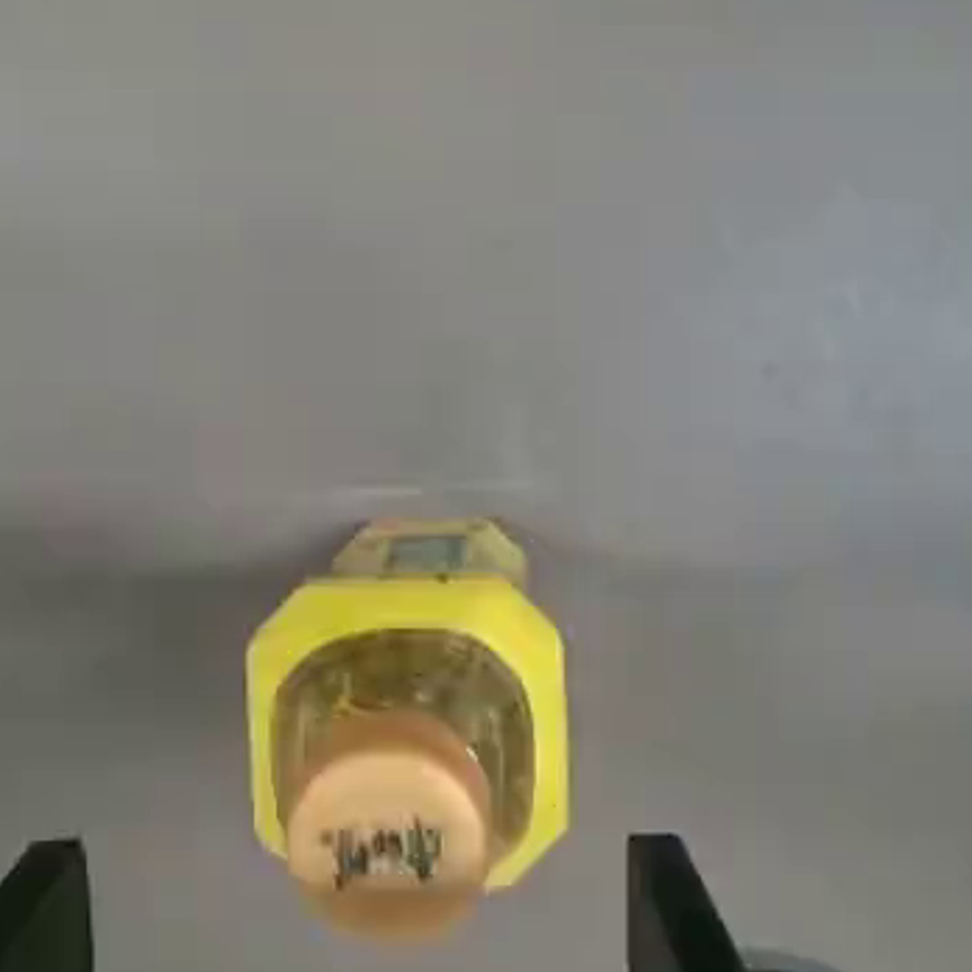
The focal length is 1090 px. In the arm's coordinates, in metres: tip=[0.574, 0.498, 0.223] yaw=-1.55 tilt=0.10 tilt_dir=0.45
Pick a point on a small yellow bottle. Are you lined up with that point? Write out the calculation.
Small yellow bottle: at (406, 680)
Spot straight below the gripper: (366, 855)
Error right in the picture ≈ 0.005 m
Error up in the picture ≈ 0.022 m
Picture right, in the arm's axes = (cos(yaw), sin(yaw)) = (cos(-1.55), sin(-1.55)) = (0.021, -1.000)
Picture up, in the arm's axes = (-sin(yaw), cos(yaw)) = (1.000, 0.021)
Move = error right · picture right + error up · picture up = 0.005 · (0.021, -1.000) + 0.022 · (1.000, 0.021) = (0.022, -0.005) m
Target = tip + move = (0.574, 0.498) + (0.022, -0.005) = (0.596, 0.493) m
Distance to move = √(0.022² + (-0.005)²) = 0.023 m
Lined up (within 0.02 m)? 0.023 ≥ 0.02, so no
